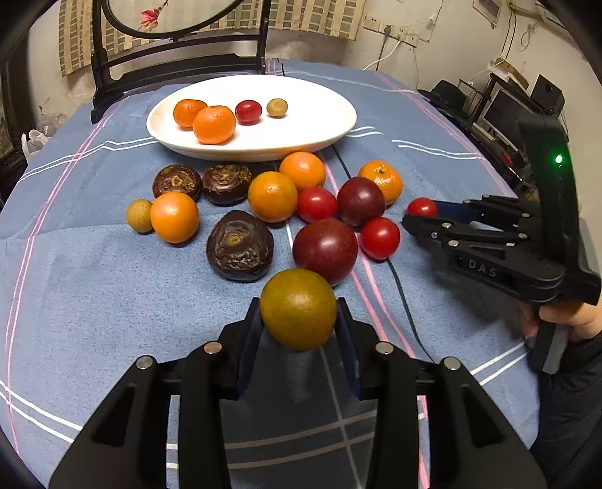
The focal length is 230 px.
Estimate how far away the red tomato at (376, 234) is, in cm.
16.3
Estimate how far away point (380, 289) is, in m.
0.16
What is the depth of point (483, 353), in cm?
13.1
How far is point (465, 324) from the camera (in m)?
0.14
